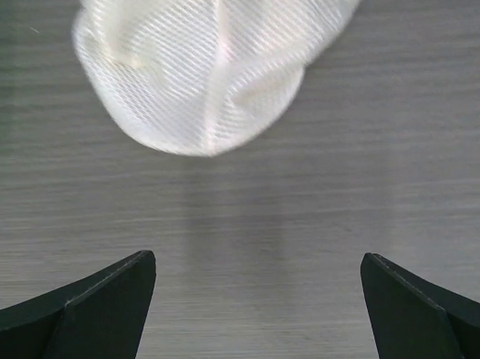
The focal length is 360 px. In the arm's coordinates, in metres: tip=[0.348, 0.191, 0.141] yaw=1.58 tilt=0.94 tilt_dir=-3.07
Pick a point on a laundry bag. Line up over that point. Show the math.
Laundry bag: at (192, 75)
Where the gripper would land: (272, 254)
Gap right in the image ≈ -0.054 m
Gap up in the image ≈ 0.125 m
Image right, in the arm's axes = (cos(yaw), sin(yaw)) = (cos(1.58), sin(1.58)) = (-0.009, 1.000)
Image up, in the arm's axes = (-sin(yaw), cos(yaw)) = (-1.000, -0.009)
Move = gap right · image right + gap up · image up = -0.054 · (-0.009, 1.000) + 0.125 · (-1.000, -0.009) = (-0.125, -0.055) m
New position = tip + move = (0.348, 0.191) + (-0.125, -0.055) = (0.223, 0.136) m
Length of the move = √((-0.125)² + (-0.055)²) = 0.137 m
Lined up before the move (within 0.02 m)? 0.137 ≥ 0.02, so no
